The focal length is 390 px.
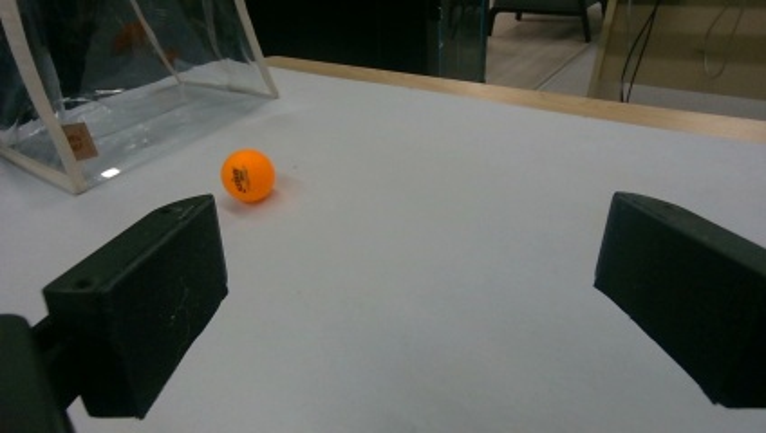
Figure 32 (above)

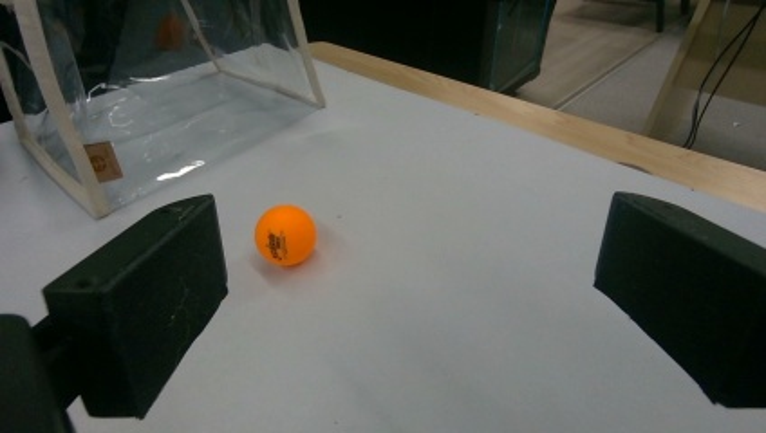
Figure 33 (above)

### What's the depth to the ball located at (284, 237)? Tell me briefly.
Looks like 9.5in.

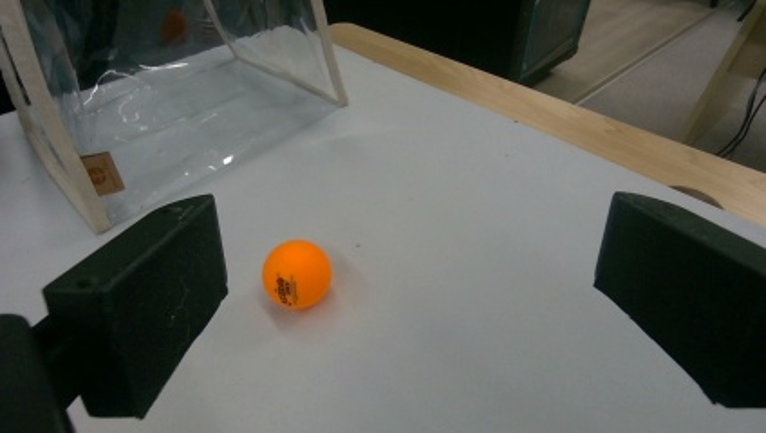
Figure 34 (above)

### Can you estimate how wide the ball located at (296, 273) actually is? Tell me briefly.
About 1.5in, judging by the image.

